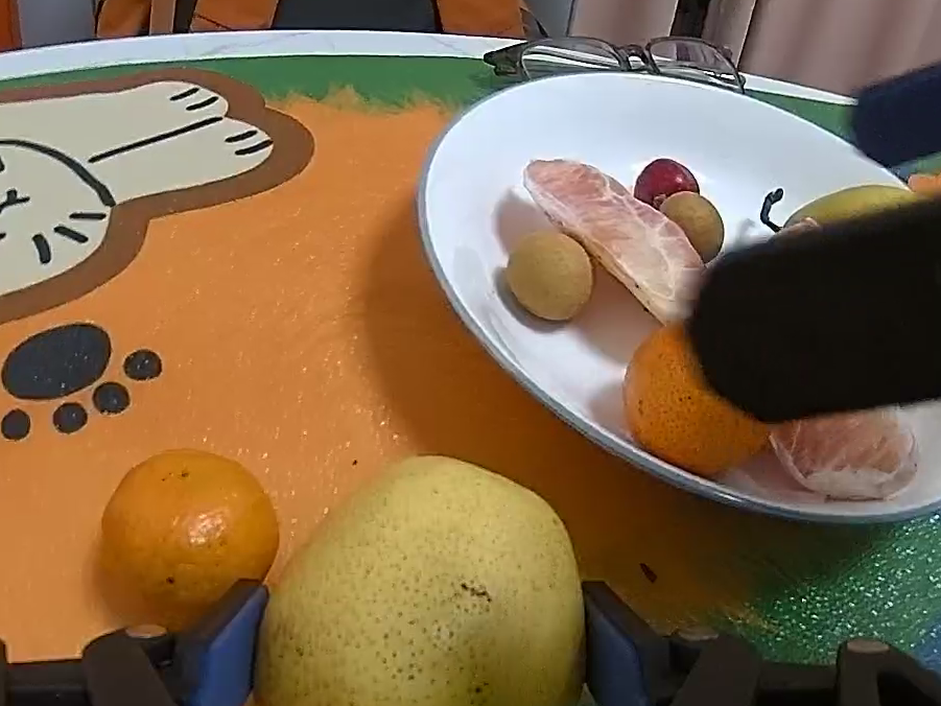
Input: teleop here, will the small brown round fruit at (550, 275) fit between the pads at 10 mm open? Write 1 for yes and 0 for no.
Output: 0
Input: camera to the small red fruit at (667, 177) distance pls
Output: 257 mm.
